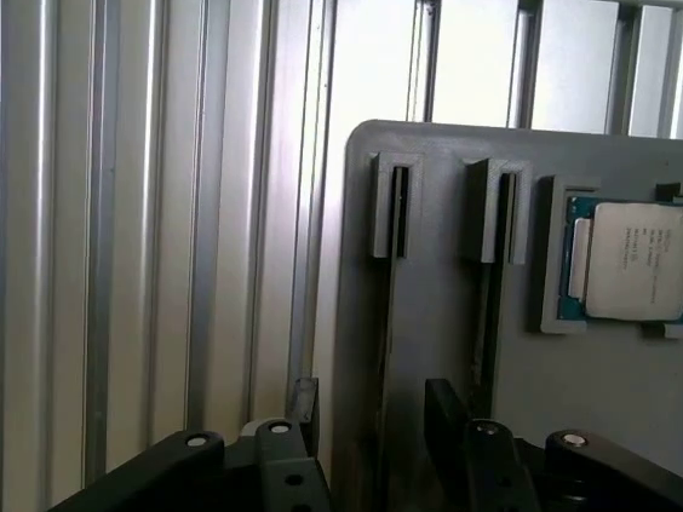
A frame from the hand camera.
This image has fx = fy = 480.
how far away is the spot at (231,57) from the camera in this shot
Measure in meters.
0.178

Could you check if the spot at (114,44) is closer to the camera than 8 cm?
no

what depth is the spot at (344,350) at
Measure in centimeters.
18.4

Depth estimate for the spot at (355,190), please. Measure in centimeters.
18.0

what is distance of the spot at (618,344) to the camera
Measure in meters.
0.187

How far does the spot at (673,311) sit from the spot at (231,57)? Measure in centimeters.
18.9

